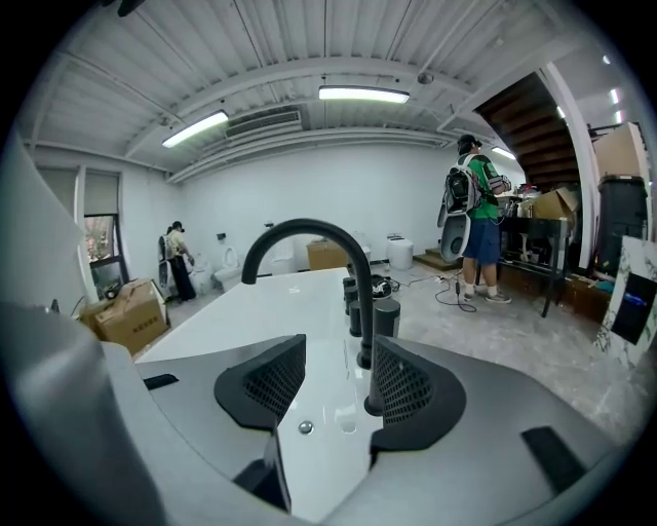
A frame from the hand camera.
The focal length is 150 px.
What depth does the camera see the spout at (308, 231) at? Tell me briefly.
That's 0.22 meters.

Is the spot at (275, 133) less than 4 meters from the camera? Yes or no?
Yes

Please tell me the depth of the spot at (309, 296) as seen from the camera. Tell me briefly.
Maybe 0.99 meters.

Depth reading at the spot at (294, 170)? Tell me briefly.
I'd say 2.73 meters.

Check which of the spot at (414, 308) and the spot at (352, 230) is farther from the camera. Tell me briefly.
the spot at (352, 230)

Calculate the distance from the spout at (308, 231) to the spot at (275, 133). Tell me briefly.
2.95 meters or so.

